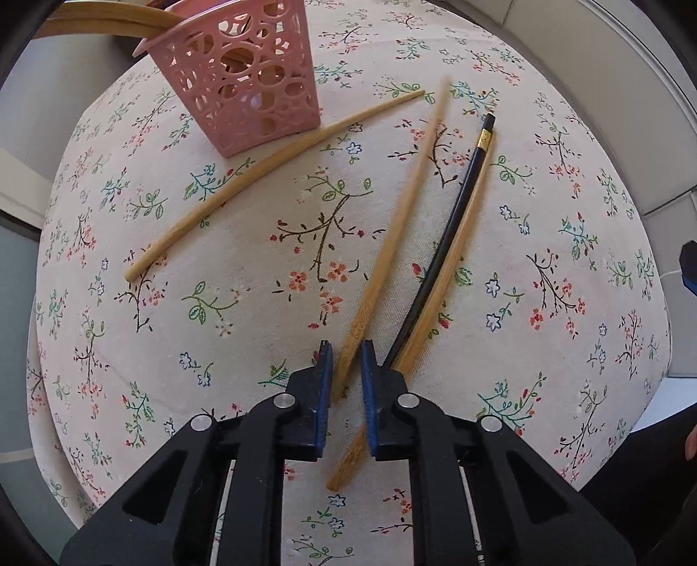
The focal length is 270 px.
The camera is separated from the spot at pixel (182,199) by 143 mm.
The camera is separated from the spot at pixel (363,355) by 110 mm.
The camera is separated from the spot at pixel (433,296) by 125 mm.
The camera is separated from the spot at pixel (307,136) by 143 mm.
